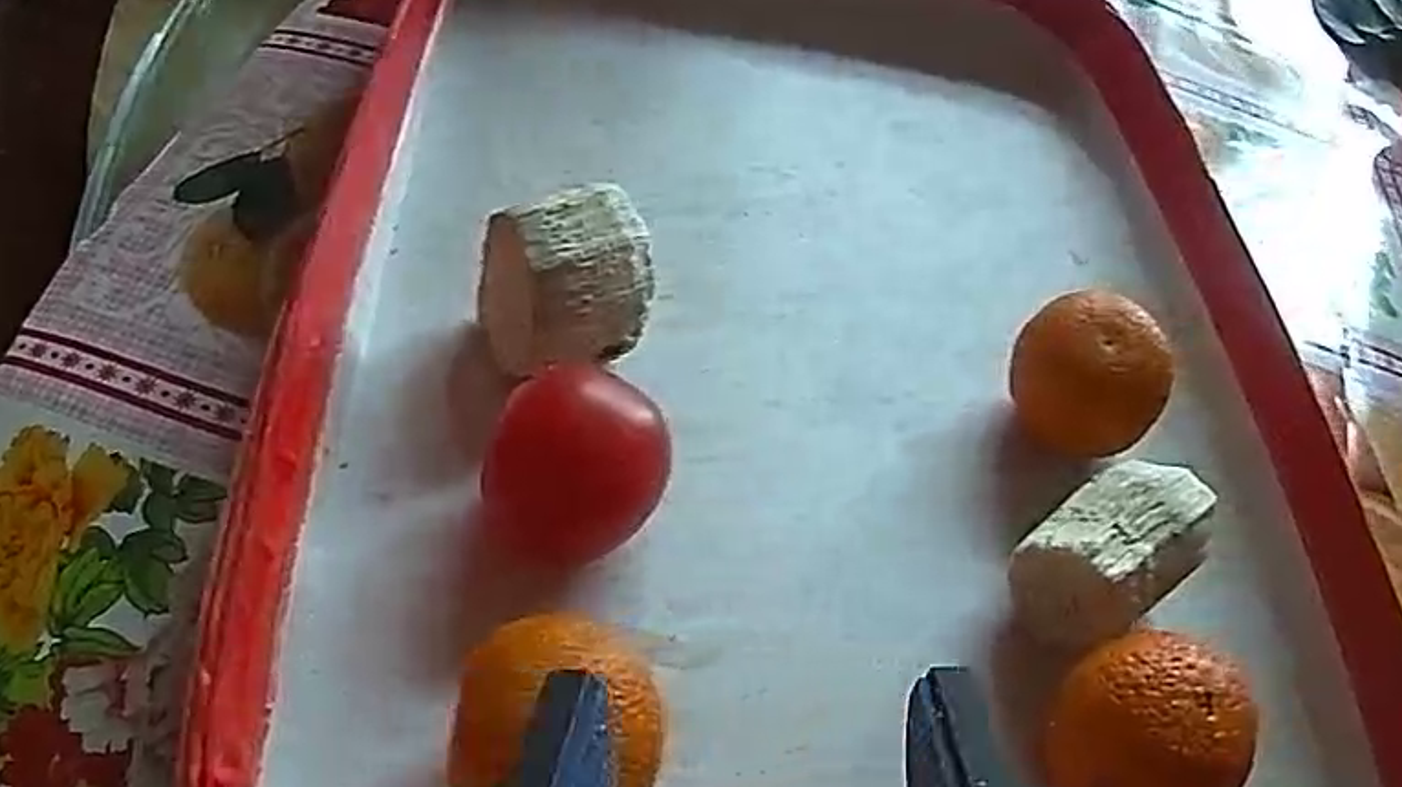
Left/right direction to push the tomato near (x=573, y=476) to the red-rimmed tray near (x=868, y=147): right.
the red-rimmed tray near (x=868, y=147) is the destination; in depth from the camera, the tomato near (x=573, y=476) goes farther
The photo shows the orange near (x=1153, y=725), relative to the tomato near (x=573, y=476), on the right.
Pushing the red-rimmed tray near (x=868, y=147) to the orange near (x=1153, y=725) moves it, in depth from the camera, closer
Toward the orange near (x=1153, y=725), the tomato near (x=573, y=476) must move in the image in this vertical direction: down.
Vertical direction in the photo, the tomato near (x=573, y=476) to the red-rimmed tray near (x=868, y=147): up.
